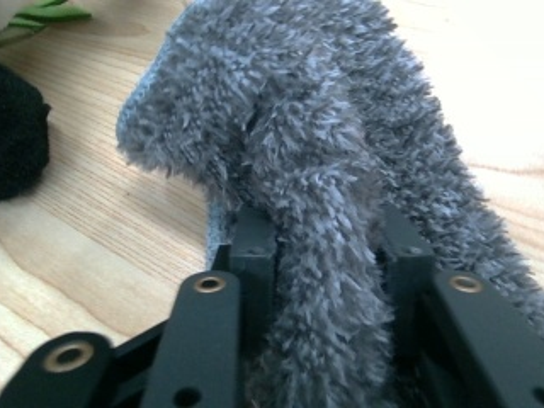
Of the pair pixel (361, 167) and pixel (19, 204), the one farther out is pixel (19, 204).
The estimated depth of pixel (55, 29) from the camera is 18.9 cm.
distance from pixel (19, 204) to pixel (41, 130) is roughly 2.9 cm
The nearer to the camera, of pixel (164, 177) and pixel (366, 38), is pixel (366, 38).
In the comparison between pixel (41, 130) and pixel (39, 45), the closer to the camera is pixel (41, 130).
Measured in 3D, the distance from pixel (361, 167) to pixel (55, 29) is 18.6 cm.
